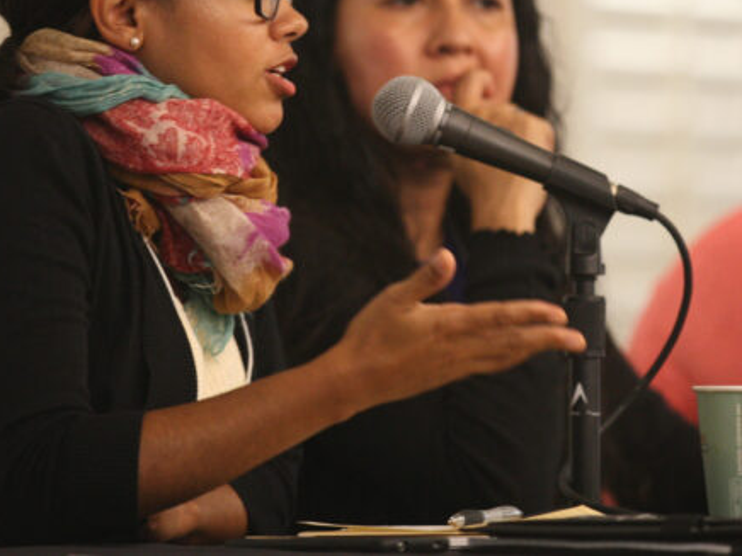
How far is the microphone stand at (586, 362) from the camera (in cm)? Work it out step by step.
Edges: (585, 205), (589, 503)
Actual size ≈ 22.5 cm
Size in pixels = √((589 − 585)² + (503 − 205)²) = 298 px
Focal length ≈ 8010 px
Distance = focal length × actual size / size in pixels = 8010 × 22.5 / 298 = 604.8 cm
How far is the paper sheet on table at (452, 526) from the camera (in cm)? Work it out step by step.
Edges: (297, 535), (598, 512)
Actual size ≈ 22.1 cm
Size in pixels = √((598 − 297)² + (535 − 512)²) = 302 px
Distance = focal length × actual size / size in pixels = 8010 × 22.1 / 302 = 586.2 cm
